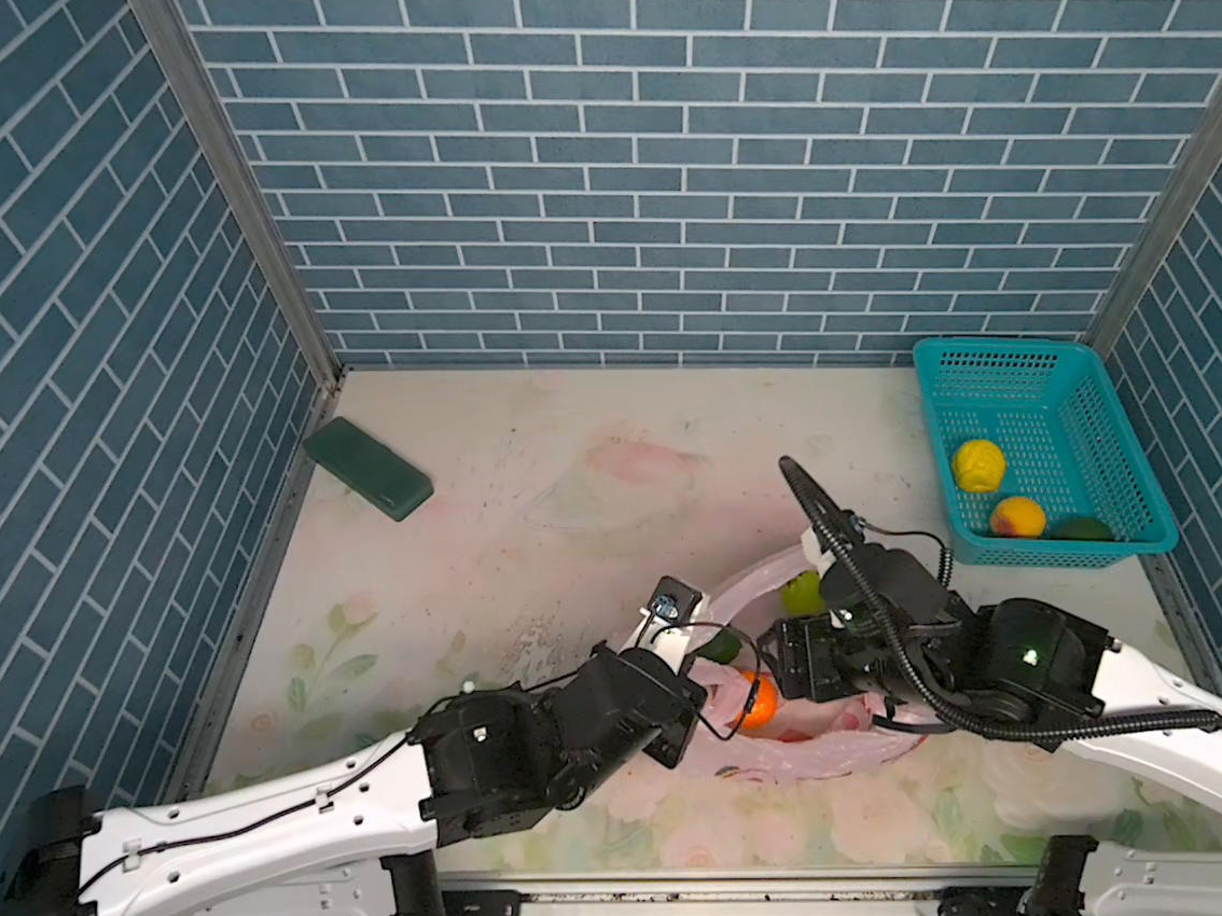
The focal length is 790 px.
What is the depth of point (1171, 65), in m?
0.923
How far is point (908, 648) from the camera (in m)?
0.512
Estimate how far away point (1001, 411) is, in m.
1.195
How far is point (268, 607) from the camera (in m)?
0.978
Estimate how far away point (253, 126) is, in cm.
97.1
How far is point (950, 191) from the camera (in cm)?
104.2
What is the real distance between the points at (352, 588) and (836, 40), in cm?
87.5
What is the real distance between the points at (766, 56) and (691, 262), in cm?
30.1
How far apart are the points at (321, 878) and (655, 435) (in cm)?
70.1
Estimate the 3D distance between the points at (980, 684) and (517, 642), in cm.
59.7
